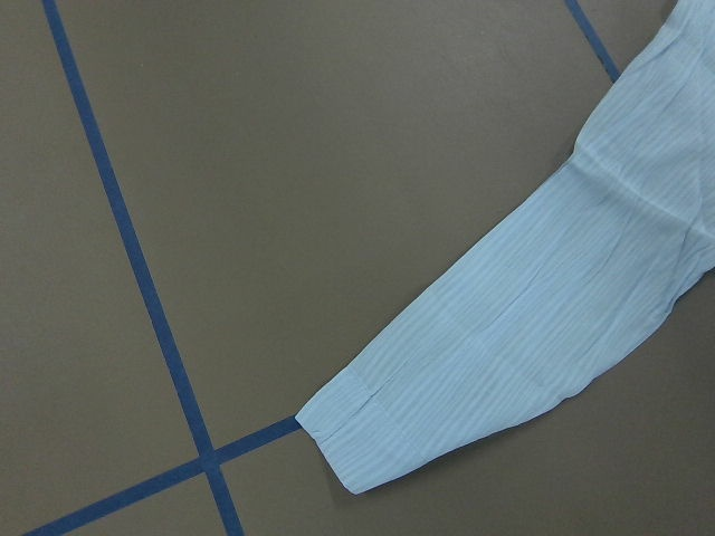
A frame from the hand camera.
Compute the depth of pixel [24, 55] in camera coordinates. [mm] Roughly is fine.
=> 394 millimetres
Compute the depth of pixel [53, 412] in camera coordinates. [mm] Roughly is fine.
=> 338 millimetres
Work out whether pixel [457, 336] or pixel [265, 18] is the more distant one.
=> Pixel [265, 18]
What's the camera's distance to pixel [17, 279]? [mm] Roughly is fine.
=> 356 millimetres
